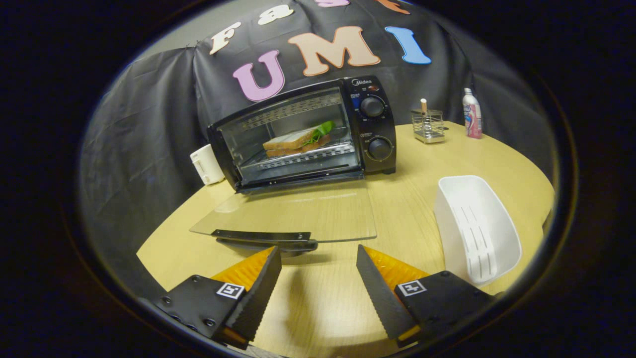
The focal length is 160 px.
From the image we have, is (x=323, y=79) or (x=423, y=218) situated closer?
(x=423, y=218)

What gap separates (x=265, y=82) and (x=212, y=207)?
68.8 centimetres

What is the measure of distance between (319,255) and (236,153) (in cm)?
29.4

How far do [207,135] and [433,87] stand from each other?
34.44 inches

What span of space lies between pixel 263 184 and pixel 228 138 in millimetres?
139

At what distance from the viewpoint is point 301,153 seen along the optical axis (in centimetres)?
29.0

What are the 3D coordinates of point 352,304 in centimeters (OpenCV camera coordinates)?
(2.8, 12.7, 11.0)

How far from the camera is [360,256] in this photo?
0.427ft

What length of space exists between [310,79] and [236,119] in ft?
1.702

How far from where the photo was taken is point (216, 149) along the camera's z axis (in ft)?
0.935

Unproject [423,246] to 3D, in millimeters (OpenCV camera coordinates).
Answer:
(113, 77, 143)

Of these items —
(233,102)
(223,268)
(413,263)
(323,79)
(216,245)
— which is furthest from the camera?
(233,102)

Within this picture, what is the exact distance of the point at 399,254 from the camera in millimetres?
146

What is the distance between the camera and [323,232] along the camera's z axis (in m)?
0.206

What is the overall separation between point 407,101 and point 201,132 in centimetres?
113.9

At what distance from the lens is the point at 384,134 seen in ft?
0.748

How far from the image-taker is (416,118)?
0.390m

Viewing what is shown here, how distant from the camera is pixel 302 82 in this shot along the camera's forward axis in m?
0.585

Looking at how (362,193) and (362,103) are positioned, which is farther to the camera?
(362,193)

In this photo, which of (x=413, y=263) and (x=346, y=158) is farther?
(x=346, y=158)

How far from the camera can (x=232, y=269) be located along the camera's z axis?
0.294ft

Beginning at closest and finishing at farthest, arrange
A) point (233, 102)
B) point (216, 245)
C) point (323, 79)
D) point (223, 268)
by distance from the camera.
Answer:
point (223, 268) → point (216, 245) → point (323, 79) → point (233, 102)

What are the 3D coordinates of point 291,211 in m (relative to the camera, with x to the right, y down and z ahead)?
(-0.051, 0.050, 0.265)
